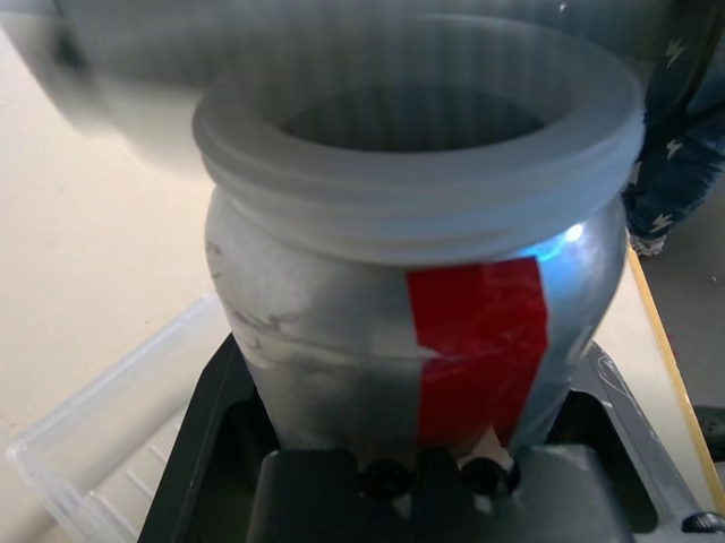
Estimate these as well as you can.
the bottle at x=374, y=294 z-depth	5.3 centimetres.
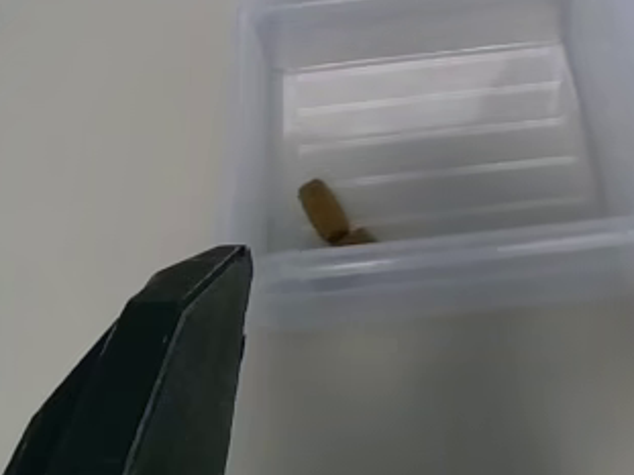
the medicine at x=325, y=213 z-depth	21.3 centimetres.
